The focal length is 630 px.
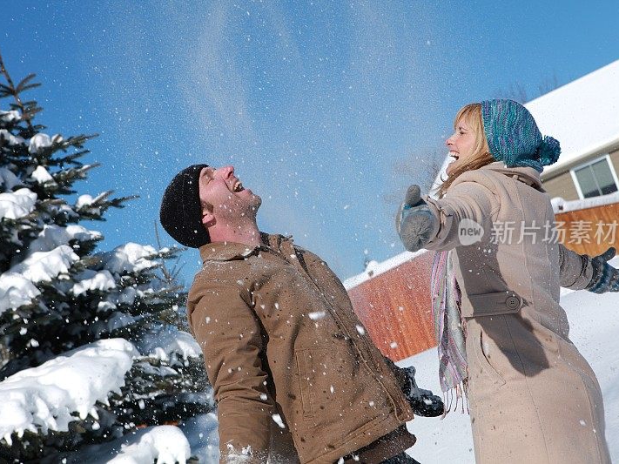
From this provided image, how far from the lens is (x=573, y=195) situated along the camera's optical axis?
18.5 metres

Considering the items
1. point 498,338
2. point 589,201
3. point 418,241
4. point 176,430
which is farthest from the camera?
point 589,201

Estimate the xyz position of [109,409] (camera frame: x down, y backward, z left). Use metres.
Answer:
(1.54, -5.49, 1.74)

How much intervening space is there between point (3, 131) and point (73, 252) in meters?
1.63

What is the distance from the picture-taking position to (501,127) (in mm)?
2283

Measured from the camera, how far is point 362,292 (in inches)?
739

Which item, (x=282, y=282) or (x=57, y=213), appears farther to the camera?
(x=57, y=213)

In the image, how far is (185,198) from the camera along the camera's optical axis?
258 centimetres

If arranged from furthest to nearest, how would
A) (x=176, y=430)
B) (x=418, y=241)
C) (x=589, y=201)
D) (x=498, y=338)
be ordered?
1. (x=589, y=201)
2. (x=176, y=430)
3. (x=498, y=338)
4. (x=418, y=241)

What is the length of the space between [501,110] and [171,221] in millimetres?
1362

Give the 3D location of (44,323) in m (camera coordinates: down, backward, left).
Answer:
(0.80, -5.50, 2.31)

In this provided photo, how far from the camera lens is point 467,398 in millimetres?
2217

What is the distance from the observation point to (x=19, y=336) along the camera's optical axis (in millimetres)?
5719

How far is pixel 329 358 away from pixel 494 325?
565 mm

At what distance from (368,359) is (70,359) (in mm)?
3843

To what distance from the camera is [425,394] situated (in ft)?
8.48

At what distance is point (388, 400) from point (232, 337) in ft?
1.91

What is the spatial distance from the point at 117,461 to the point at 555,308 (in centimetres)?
430

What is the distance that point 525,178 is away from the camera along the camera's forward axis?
2.21 meters

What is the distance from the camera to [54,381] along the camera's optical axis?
496cm

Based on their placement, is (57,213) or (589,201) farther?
(589,201)

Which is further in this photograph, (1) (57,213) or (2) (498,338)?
(1) (57,213)

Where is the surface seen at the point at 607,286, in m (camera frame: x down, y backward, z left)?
(0.26, -2.97, -1.39)
